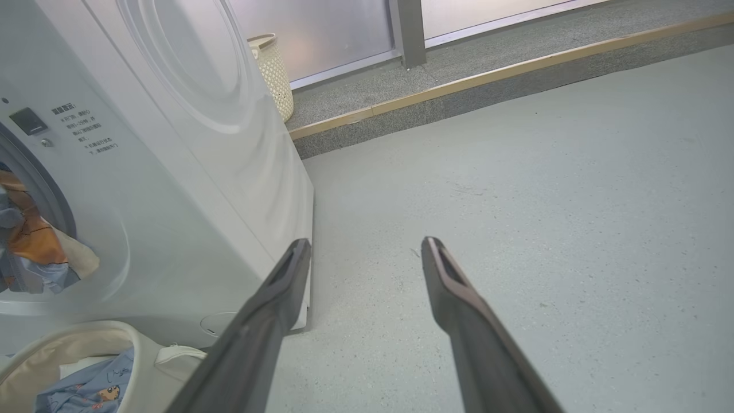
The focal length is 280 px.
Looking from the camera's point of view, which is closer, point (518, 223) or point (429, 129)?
point (518, 223)

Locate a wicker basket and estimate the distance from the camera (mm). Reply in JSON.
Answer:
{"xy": [273, 71], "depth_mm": 807}

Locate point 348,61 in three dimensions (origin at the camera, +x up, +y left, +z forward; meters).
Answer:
(0.547, 0.063, 1.080)

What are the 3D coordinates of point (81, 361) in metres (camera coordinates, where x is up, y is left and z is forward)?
(-0.256, 0.458, 0.430)

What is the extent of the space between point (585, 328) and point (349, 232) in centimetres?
46.4

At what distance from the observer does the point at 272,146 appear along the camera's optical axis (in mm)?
552

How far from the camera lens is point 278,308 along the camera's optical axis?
0.081 meters

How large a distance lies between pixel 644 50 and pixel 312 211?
1.100 meters

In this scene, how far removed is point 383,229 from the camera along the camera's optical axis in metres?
0.649

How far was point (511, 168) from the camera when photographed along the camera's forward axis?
0.683 m

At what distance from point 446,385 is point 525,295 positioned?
195mm

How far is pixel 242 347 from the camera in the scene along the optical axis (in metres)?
0.066

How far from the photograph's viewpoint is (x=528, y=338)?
416 millimetres

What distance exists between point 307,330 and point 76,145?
16.97 inches

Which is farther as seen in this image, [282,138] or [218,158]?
[282,138]

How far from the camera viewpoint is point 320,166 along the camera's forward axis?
0.882 metres

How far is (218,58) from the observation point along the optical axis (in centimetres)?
40.9

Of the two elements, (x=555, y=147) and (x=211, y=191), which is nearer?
(x=211, y=191)

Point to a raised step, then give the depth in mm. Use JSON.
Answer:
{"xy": [488, 74], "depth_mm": 831}
